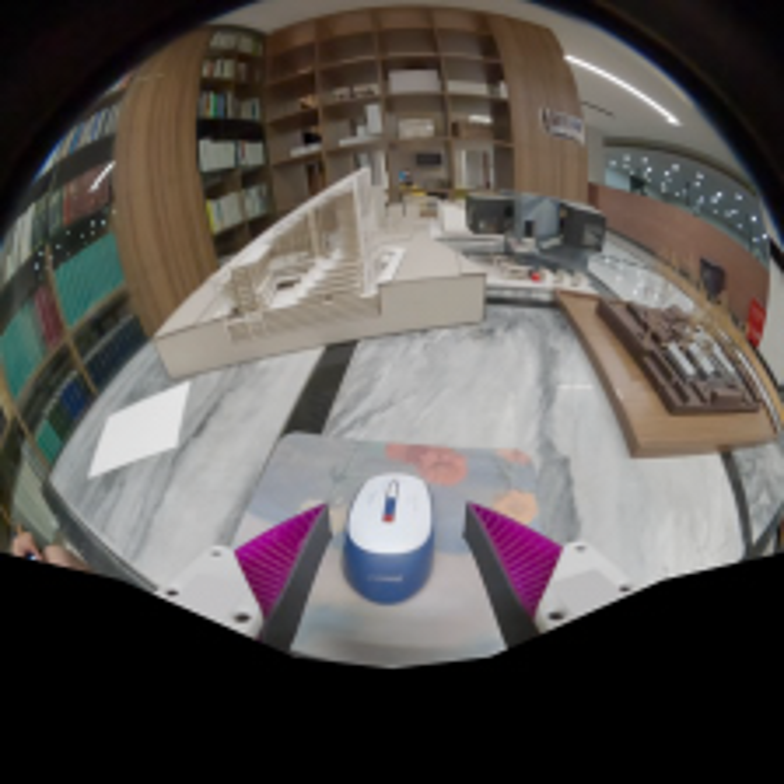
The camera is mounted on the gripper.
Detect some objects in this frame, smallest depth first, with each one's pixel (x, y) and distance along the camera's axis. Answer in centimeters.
- mouse pad: [453, 617], 16.6 cm
- blue and white computer mouse: [390, 537], 18.8 cm
- white architectural model: [330, 271], 40.2 cm
- black computer monitor: [484, 215], 60.9 cm

